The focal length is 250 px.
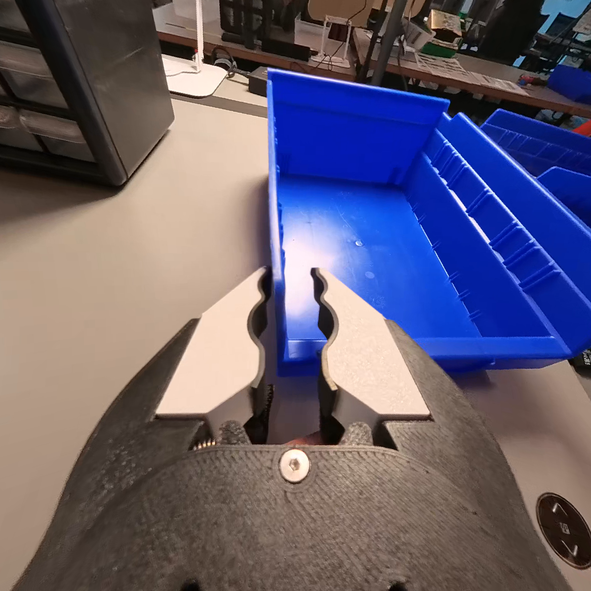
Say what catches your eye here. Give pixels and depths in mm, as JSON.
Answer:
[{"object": "round socket plate", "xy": [564, 529], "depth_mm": 155}]

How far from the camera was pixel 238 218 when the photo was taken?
0.27 metres

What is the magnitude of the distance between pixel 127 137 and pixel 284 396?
295 millimetres

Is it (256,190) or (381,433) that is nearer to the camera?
(381,433)

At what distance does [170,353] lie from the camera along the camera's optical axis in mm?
80

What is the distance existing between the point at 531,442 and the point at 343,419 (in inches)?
8.17

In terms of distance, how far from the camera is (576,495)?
0.17 meters

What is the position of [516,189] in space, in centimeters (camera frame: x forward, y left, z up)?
(21.2, -18.9, 9.1)

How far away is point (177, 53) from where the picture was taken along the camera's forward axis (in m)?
1.38

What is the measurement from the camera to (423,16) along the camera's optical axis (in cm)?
163.1

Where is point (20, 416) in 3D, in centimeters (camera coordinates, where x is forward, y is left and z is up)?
(14.5, 16.1, -7.1)

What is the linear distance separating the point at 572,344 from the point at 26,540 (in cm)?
32.8

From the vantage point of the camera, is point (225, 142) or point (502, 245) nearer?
point (502, 245)

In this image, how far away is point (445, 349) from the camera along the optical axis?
146mm

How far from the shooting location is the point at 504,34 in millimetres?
2545

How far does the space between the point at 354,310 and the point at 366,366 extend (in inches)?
1.14

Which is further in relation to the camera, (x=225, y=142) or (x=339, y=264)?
(x=225, y=142)

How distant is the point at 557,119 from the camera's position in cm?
265.6
